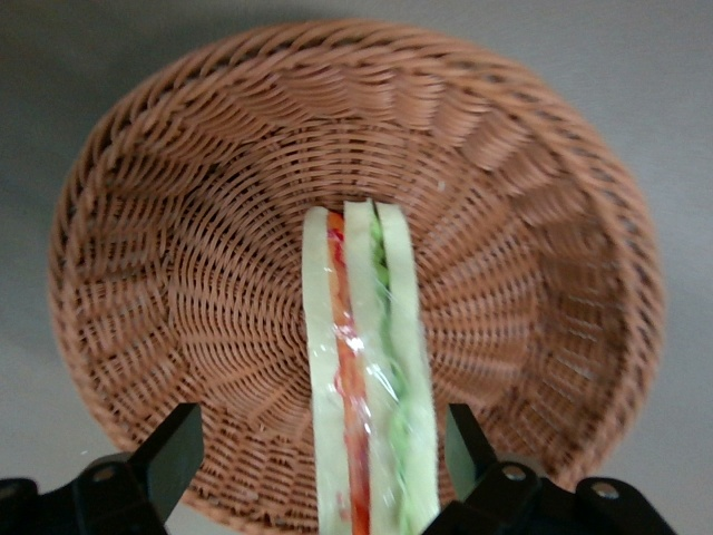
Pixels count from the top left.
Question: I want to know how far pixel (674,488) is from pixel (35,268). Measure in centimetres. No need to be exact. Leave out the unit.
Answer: 44

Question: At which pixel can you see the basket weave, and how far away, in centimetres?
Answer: (168,256), 24 cm

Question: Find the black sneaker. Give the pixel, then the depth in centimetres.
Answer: Not in this picture

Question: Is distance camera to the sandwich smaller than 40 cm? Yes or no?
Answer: Yes

